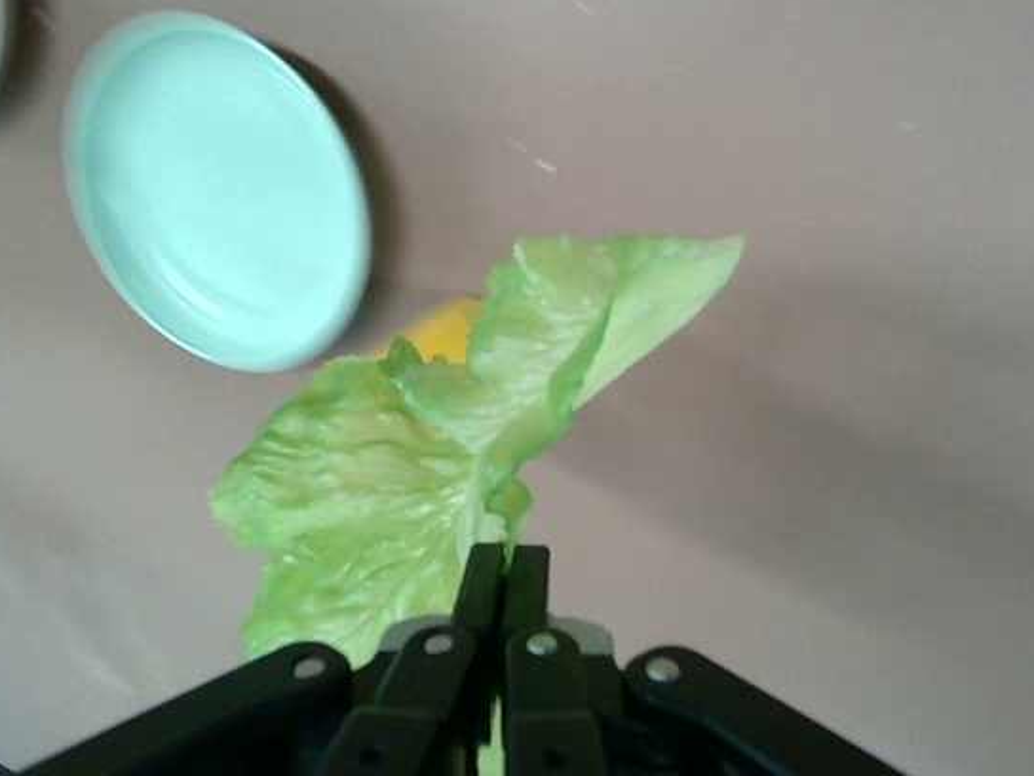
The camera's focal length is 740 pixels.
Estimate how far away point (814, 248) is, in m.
0.345
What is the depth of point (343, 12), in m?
0.381
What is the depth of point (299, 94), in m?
0.395
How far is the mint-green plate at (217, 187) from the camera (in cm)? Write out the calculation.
Real span: about 20.7 cm
Edge pixels: (86, 61), (347, 322)
Apparent span = sqrt((347 - 86)^2 + (322 - 61)^2) = 369 px
Distance = focal length * real span / apparent span = 740 * 20.7 / 369 = 41.5 cm
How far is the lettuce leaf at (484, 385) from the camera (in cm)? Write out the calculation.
Real span: about 12.2 cm
Edge pixels: (246, 631), (630, 235)
Apparent span = sqrt((630 - 246)^2 + (631 - 235)^2) = 552 px
Distance = focal length * real span / apparent span = 740 * 12.2 / 552 = 16.4 cm
